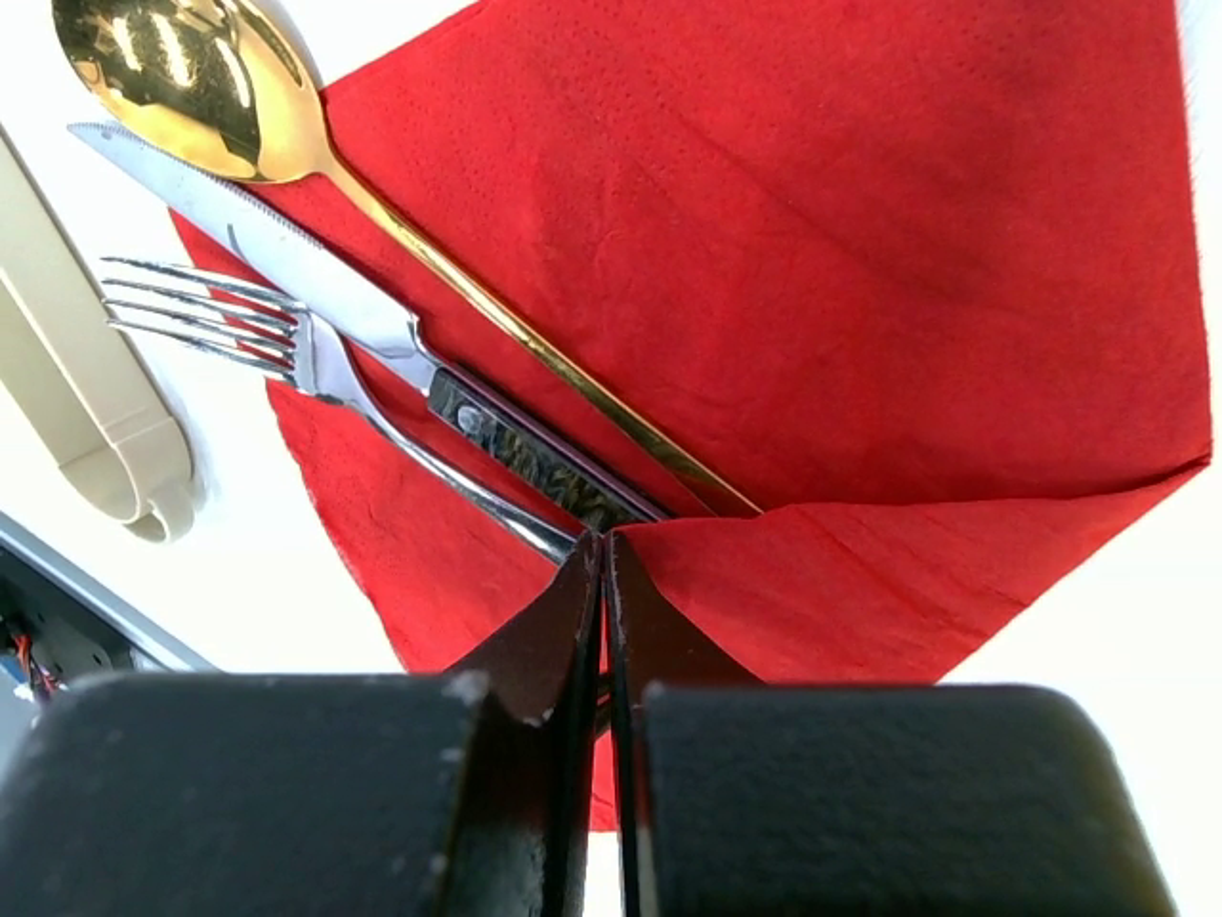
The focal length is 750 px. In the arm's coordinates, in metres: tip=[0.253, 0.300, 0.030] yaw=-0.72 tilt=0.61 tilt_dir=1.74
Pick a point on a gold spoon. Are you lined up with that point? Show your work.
Gold spoon: pixel (197, 75)
Spot straight below the gripper: (617, 529)
Offset right in the picture ≈ -0.083 m
Offset up in the picture ≈ 0.083 m
Picture right, in the arm's axes = (cos(yaw), sin(yaw)) = (cos(-0.72), sin(-0.72)) = (0.752, -0.659)
Picture up, in the arm's axes = (-sin(yaw), cos(yaw)) = (0.659, 0.752)
Move = offset right · picture right + offset up · picture up = -0.083 · (0.752, -0.659) + 0.083 · (0.659, 0.752) = (-0.008, 0.117) m
New position = tip + move = (0.253, 0.300) + (-0.008, 0.117) = (0.245, 0.417) m
Length of the move = √((-0.008)² + 0.117²) = 0.117 m
Lined up (within 0.02 m)? 0.117 ≥ 0.02, so no
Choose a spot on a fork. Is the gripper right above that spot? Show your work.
Fork: pixel (264, 333)
Spot straight below the gripper: (617, 529)
Offset right in the picture ≈ -0.100 m
Offset up in the picture ≈ 0.026 m
Picture right, in the arm's axes = (cos(yaw), sin(yaw)) = (cos(-0.72), sin(-0.72)) = (0.752, -0.659)
Picture up, in the arm's axes = (-sin(yaw), cos(yaw)) = (0.659, 0.752)
Move = offset right · picture right + offset up · picture up = -0.100 · (0.752, -0.659) + 0.026 · (0.659, 0.752) = (-0.058, 0.085) m
New position = tip + move = (0.253, 0.300) + (-0.058, 0.085) = (0.195, 0.385) m
Length of the move = √((-0.058)² + 0.085²) = 0.103 m
Lined up (within 0.02 m)? 0.103 ≥ 0.02, so no
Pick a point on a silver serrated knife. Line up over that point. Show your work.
Silver serrated knife: pixel (226, 214)
Spot straight below the gripper: (617, 529)
Offset right in the picture ≈ -0.102 m
Offset up in the picture ≈ 0.054 m
Picture right, in the arm's axes = (cos(yaw), sin(yaw)) = (cos(-0.72), sin(-0.72)) = (0.752, -0.659)
Picture up, in the arm's axes = (-sin(yaw), cos(yaw)) = (0.659, 0.752)
Move = offset right · picture right + offset up · picture up = -0.102 · (0.752, -0.659) + 0.054 · (0.659, 0.752) = (-0.041, 0.108) m
New position = tip + move = (0.253, 0.300) + (-0.041, 0.108) = (0.212, 0.408) m
Length of the move = √((-0.041)² + 0.108²) = 0.116 m
Lined up before moving (within 0.02 m)? 0.116 ≥ 0.02, so no
